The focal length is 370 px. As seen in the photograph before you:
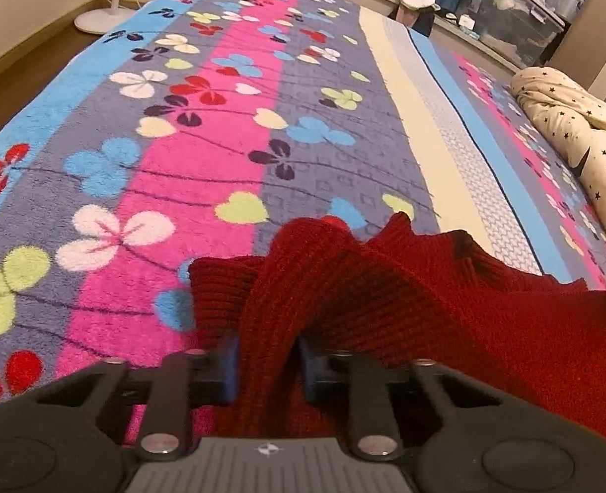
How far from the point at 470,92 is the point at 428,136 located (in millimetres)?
557

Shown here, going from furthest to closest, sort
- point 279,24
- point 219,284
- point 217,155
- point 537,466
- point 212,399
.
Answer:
point 279,24 → point 217,155 → point 219,284 → point 212,399 → point 537,466

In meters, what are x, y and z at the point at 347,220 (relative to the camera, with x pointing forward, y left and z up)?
(0.344, -0.042, 0.024)

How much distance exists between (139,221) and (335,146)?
9.96 inches

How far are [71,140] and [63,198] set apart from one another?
75mm

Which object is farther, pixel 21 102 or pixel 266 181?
pixel 21 102

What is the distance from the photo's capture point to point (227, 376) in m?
0.095

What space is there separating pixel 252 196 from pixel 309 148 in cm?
11.7

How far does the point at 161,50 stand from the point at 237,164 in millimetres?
257

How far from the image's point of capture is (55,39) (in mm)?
1222

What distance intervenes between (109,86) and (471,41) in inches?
79.79

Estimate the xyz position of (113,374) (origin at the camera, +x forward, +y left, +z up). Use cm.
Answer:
(8.0, 4.7, -3.2)

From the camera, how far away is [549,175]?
0.802 metres

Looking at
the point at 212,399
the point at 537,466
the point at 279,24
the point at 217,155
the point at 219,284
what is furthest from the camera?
the point at 279,24

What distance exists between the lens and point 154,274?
9.03 inches

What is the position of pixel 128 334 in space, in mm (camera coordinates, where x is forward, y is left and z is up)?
(197, 102, -52)

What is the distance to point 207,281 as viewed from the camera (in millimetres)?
200

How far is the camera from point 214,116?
1.228ft

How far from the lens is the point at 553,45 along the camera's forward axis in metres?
1.685

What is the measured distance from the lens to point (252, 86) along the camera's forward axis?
0.452 metres

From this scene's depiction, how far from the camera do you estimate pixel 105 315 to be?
0.197 metres

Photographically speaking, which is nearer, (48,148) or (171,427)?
(171,427)

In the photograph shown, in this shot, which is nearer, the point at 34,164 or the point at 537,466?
the point at 537,466
